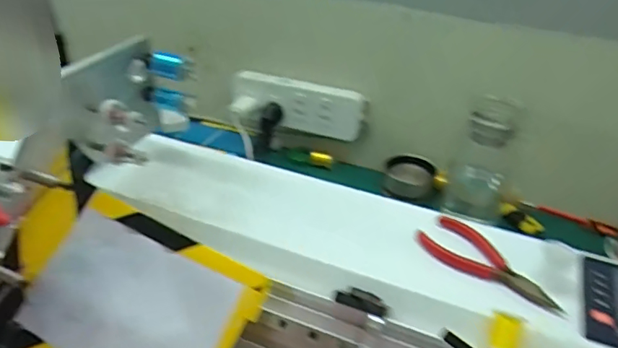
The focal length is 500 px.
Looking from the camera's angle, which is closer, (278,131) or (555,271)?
(555,271)

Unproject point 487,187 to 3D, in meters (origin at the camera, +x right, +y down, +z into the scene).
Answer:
(0.228, 0.017, 0.637)

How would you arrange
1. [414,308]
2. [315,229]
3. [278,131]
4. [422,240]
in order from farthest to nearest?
[278,131], [315,229], [422,240], [414,308]

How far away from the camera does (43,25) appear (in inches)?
34.51

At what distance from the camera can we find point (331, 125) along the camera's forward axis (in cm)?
75.9

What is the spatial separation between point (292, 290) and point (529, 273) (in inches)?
7.78

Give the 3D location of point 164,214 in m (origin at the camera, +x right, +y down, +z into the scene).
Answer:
(-0.138, 0.039, 0.476)

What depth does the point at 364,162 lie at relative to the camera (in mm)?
772

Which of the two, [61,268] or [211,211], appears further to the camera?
[211,211]

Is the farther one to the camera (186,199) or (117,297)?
(186,199)

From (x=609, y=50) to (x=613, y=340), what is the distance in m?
0.530

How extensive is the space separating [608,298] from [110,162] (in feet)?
1.447

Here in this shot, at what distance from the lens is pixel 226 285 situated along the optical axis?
38.7 cm

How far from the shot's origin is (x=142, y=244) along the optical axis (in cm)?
42.5

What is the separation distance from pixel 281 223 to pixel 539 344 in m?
0.244

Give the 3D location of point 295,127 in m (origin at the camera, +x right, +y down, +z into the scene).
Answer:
(-0.021, -0.073, 0.777)

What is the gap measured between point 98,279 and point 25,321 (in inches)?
2.76

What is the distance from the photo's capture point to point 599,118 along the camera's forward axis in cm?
80.2

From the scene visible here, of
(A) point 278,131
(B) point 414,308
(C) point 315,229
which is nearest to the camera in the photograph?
(B) point 414,308

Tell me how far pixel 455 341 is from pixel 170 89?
364mm

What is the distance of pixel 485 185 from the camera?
63.7 cm

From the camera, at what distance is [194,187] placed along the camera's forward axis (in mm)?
503

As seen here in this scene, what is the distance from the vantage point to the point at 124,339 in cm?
39.6
